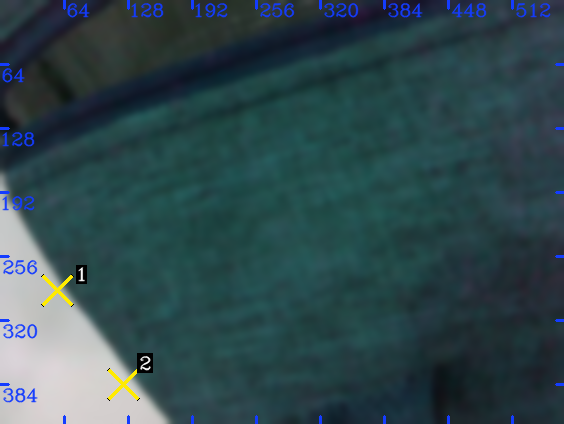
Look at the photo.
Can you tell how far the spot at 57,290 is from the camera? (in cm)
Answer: 26.0 centimeters
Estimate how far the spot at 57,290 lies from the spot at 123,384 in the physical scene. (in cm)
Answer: 5.9 centimeters
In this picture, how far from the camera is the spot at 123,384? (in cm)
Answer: 23.8 centimeters
